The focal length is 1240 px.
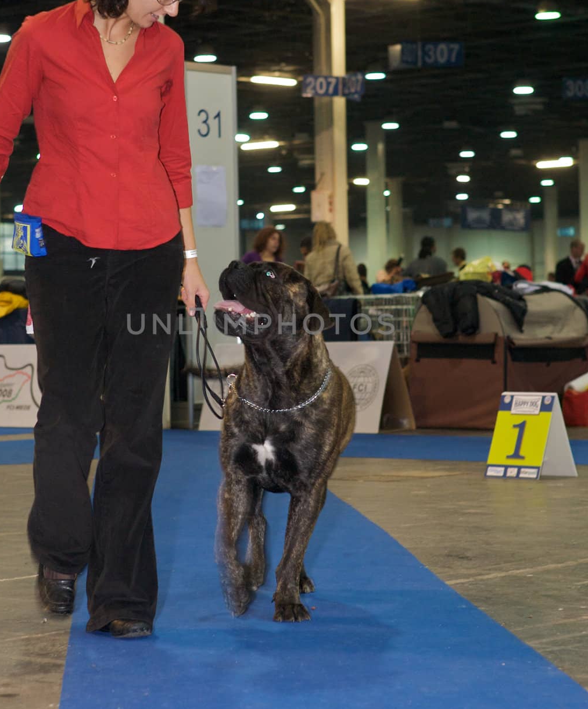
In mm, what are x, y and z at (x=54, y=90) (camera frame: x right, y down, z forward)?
(-567, -625, 2901)

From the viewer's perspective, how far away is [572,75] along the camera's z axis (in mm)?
25091

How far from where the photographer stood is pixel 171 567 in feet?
13.0

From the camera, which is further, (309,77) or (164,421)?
(309,77)

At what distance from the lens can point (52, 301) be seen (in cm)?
291

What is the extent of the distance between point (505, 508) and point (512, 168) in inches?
1453

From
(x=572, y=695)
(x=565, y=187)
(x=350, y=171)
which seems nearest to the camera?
(x=572, y=695)

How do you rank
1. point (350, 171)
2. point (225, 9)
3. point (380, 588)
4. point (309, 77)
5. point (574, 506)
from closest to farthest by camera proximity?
point (380, 588)
point (574, 506)
point (309, 77)
point (225, 9)
point (350, 171)

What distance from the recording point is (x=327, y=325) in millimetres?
3472

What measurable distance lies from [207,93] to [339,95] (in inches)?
218

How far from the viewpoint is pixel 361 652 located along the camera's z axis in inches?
113

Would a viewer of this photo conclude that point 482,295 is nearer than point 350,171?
Yes

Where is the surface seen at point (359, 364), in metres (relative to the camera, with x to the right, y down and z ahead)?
(0.47, 0.07, 8.93)

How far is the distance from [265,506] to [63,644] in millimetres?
2434

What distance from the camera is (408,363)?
9535 millimetres

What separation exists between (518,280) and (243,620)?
27.1 ft

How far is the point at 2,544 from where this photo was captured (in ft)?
14.6

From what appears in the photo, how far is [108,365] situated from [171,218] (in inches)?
15.3

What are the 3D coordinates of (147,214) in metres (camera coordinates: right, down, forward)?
(-0.35, -0.34, 2.96)

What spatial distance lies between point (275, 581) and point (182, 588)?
33cm

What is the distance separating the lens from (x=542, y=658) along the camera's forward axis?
283cm

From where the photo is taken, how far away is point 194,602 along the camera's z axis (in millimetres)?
3431

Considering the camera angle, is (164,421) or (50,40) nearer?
(50,40)
